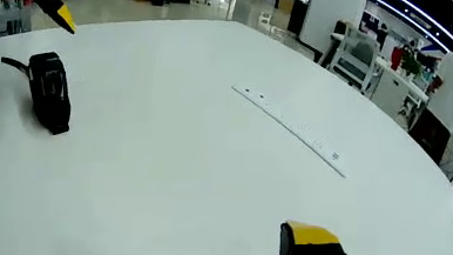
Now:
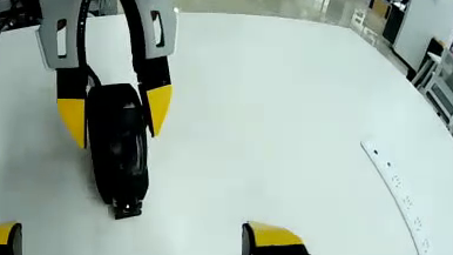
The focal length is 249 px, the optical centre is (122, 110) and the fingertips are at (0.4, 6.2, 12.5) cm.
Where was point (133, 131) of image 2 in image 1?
[57, 70]
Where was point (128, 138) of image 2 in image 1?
[55, 74]
